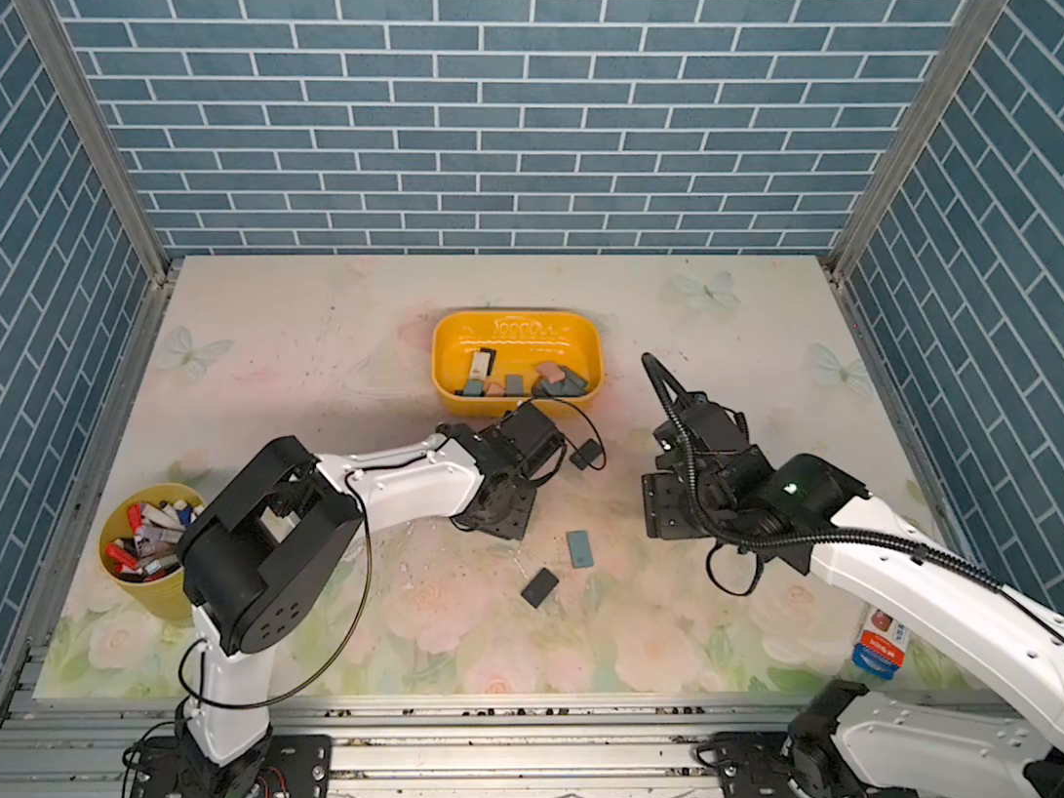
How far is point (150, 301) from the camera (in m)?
1.241
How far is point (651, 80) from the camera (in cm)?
100.8
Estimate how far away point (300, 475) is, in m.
0.537
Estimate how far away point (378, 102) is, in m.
1.031
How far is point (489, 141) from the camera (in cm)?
107.9
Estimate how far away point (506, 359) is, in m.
1.112
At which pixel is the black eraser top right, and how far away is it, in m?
(590, 450), 0.993 m
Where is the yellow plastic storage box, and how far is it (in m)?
(524, 339), 1.124 m
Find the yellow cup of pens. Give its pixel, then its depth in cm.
(142, 551), 78.1 cm
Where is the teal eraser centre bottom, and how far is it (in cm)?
(581, 556), 90.1 cm
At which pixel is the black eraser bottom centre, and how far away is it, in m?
(543, 583), 0.883 m
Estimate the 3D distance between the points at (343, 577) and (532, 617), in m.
0.236
